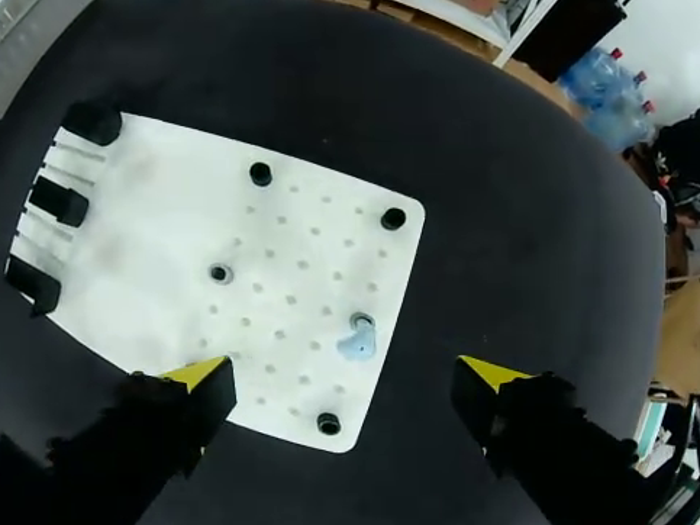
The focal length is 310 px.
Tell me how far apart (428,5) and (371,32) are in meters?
1.30

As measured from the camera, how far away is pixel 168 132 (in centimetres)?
16.4

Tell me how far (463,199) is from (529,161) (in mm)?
84

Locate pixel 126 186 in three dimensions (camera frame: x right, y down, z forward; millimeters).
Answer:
(-144, -48, 155)

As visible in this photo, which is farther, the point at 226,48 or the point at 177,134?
the point at 226,48

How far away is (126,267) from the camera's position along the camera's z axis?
0.15 metres

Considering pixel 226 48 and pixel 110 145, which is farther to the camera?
pixel 226 48

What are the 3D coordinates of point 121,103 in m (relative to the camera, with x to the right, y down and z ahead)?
(-0.184, -0.125, 0.169)

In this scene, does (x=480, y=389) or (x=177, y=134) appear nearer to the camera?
(x=480, y=389)

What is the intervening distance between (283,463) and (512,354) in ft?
0.55

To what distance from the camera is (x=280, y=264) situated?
164 millimetres

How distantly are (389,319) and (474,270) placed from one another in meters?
0.07

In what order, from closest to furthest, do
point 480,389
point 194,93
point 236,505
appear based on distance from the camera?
1. point 480,389
2. point 236,505
3. point 194,93

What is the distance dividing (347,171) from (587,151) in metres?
0.26

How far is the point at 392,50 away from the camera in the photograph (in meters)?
0.21

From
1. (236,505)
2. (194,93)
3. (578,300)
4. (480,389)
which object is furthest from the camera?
(578,300)

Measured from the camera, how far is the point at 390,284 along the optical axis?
17.2 cm

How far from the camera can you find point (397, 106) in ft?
0.65

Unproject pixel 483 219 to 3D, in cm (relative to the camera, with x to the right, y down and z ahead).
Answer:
(9.2, -2.9, 19.6)

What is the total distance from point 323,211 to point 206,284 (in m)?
0.08

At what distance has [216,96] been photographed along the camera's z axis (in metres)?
0.18

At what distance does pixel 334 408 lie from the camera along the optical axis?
0.517 ft

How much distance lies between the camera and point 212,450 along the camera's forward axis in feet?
0.49
